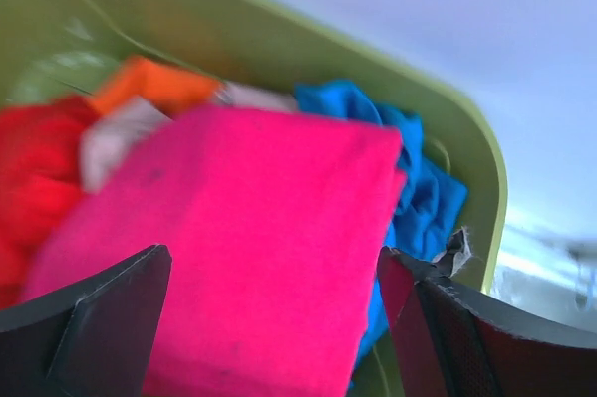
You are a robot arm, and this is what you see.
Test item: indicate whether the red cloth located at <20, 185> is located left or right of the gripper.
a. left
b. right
a
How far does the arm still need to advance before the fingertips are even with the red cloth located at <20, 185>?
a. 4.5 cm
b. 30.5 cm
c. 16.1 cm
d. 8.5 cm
d
